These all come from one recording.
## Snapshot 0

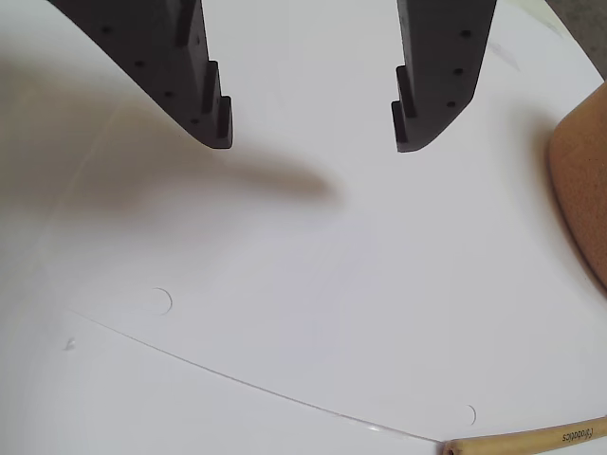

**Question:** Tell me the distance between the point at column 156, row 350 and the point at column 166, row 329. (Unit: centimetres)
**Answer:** 0.9 centimetres

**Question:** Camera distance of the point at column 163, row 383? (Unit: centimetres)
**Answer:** 10.3 centimetres

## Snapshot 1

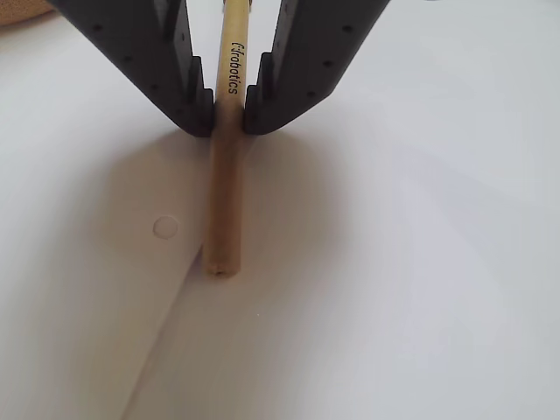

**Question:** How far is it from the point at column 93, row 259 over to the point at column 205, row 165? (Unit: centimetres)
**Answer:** 6.1 centimetres

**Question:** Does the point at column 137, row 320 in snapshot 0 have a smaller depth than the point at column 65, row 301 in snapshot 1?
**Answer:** No

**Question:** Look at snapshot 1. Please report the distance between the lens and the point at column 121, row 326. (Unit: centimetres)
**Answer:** 8.4 centimetres

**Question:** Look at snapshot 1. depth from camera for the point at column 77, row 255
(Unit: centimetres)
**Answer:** 8.9 centimetres

